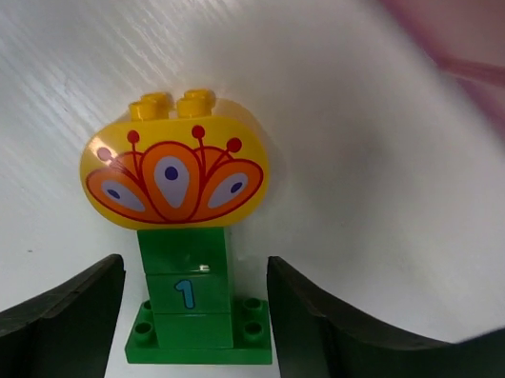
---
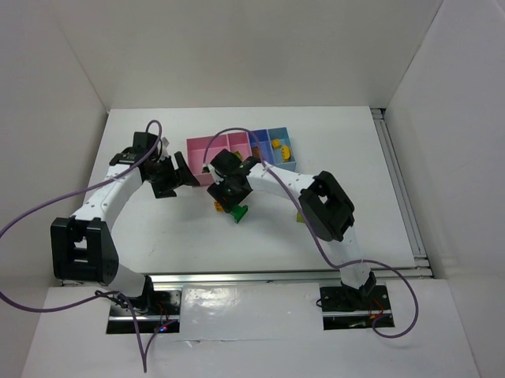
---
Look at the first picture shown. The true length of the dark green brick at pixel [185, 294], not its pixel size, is 3.1 centimetres.
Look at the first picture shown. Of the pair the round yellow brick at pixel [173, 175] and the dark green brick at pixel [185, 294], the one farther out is the dark green brick.
